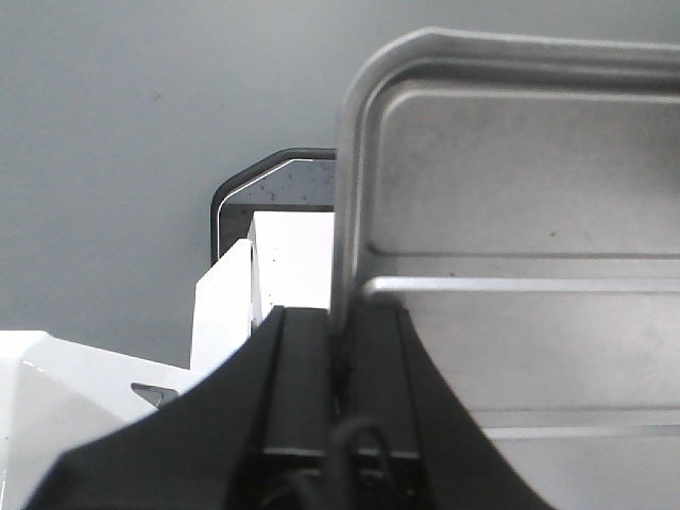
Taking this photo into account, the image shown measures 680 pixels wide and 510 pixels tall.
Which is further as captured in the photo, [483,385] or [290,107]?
[290,107]

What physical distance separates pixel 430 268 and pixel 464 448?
5.4cm

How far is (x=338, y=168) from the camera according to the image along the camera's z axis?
118 millimetres

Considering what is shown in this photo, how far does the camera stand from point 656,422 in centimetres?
15.1

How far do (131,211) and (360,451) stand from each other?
0.945 metres

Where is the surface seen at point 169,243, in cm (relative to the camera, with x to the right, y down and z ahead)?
(-29.9, 1.8, 96.8)

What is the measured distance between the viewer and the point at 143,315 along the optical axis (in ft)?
3.290

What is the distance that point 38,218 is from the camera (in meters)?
0.977

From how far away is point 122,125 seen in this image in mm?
943

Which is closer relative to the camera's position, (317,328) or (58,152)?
(317,328)

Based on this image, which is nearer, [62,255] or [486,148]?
[486,148]

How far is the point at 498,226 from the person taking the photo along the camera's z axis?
119 millimetres

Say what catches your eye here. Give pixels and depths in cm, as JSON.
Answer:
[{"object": "silver tray", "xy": [509, 181], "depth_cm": 11.8}]

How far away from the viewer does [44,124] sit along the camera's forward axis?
3.165 ft

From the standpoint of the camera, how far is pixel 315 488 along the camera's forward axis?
0.079 metres

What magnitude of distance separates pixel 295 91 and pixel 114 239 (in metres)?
0.430

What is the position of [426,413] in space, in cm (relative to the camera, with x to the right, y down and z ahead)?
(1.5, 2.8, 8.2)

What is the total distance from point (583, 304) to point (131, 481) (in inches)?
4.40
